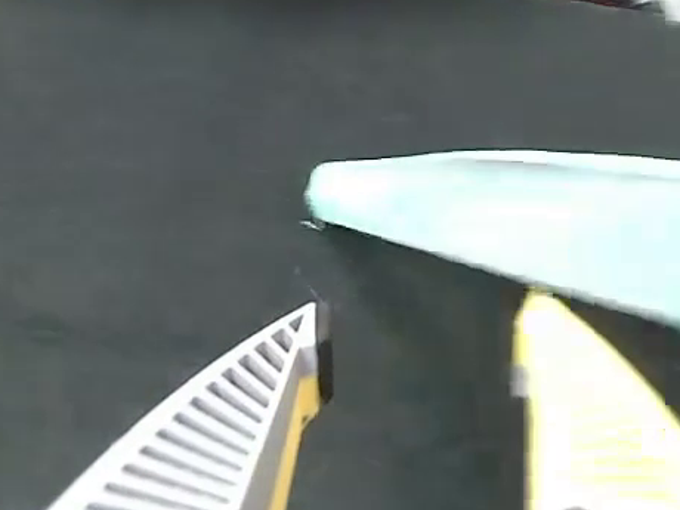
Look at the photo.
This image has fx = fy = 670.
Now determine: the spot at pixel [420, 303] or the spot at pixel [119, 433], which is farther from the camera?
the spot at pixel [420, 303]

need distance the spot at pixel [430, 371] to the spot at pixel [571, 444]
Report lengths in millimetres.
~184 millimeters

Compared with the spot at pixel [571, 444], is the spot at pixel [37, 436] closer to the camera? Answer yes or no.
no

